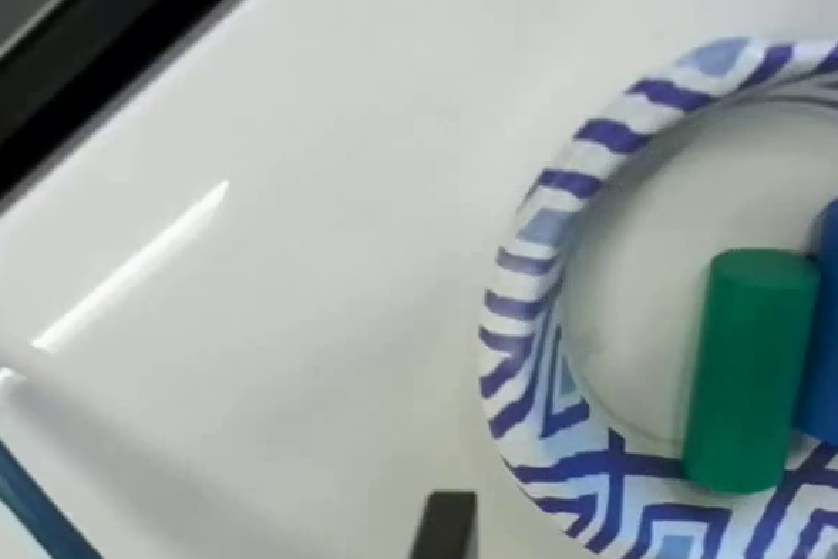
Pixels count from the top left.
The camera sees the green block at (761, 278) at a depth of 26 centimeters.
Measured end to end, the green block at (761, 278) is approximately 7 centimeters.
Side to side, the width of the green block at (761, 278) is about 3 centimeters.
